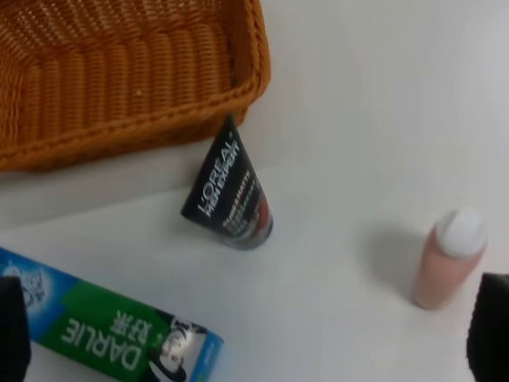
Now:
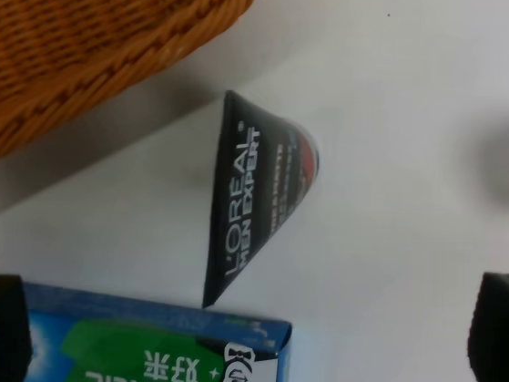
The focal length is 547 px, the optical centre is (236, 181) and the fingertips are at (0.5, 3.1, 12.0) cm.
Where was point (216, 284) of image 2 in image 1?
[191, 209]
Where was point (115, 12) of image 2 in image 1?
[177, 101]
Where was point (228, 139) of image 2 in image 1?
[221, 138]
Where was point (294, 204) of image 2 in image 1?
[247, 225]
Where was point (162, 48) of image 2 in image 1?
[201, 110]
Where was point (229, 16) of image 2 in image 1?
[241, 103]
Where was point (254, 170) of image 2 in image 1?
[230, 166]
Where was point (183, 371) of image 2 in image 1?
[138, 331]
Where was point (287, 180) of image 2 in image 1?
[247, 200]
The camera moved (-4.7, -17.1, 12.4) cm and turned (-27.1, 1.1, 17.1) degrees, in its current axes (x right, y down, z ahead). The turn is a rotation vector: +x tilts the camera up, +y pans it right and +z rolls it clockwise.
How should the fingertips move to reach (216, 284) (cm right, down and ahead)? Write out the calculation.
In image 1: (191, 209)
Lens distortion: small
Corrected for the turn = (191, 209) rotated by (27.1, -1.1, -17.1) degrees = (146, -45)
Parallax in y = -45 - 284 = -329 px
Pixels from centre = -45 - 181 = -226 px
Depth = (focal length × move down - pixels from centre × move ahead) / parallax = (547 × (-17.1) - (-226) × 12.4) / (-329) = (-9353.7 - (-2802.4)) / (-329) = -6551.3 / (-329) = 19.9 cm
Right of the camera = (x - centre x) × depth / focal length = (216 - 236) × 19.9 / 547 = -0.7 cm
Down from the camera = (y - centre y) × depth / focal length = (284 - 181) × 19.9 / 547 = 3.7 cm
From the fingertips = (right, down, depth) - fingertips = (-0.7, 3.7, 19.9) - (0.5, 3.1, 12.0) = (-1.2, 0.6, 7.9) cm
If I closed now, would that point be between the fingertips? no
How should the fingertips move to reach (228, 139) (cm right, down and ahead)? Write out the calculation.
In image 1: (221, 138)
Lens distortion: small
Corrected for the turn = (221, 138) rotated by (27.1, -1.1, -17.1) degrees = (150, -141)
Parallax in y = -141 - 139 = -280 px
Pixels from centre = -141 - 181 = -322 px
Depth = (focal length × move down - pixels from centre × move ahead) / parallax = (547 × (-17.1) - (-322) × 12.4) / (-280) = (-9353.7 - (-3992.8)) / (-280) = -5360.9 / (-280) = 19.1 cm
Right of the camera = (x - centre x) × depth / focal length = (228 - 236) × 19.1 / 547 = -0.3 cm
Down from the camera = (y - centre y) × depth / focal length = (139 - 181) × 19.1 / 547 = -1.5 cm
From the fingertips = (right, down, depth) - fingertips = (-0.3, -1.5, 19.1) - (0.5, 3.1, 12.0) = (-0.8, -4.6, 7.1) cm
If I closed now, would that point be between the fingertips? no
